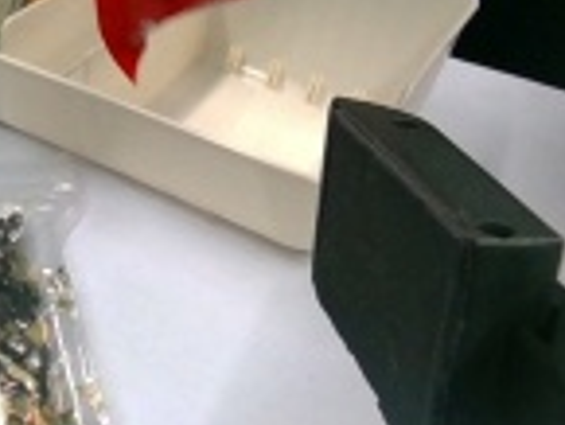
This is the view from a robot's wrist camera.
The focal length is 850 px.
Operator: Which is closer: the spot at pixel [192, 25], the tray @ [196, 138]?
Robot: the tray @ [196, 138]
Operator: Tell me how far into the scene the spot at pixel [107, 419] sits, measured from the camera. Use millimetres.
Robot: 302 millimetres
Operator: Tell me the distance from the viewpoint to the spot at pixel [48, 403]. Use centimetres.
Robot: 30.1 centimetres
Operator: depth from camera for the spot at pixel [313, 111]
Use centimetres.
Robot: 49.1 centimetres
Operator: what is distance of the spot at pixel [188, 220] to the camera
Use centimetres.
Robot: 40.8 centimetres
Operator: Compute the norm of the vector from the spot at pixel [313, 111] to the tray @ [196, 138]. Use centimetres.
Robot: 13.3 centimetres
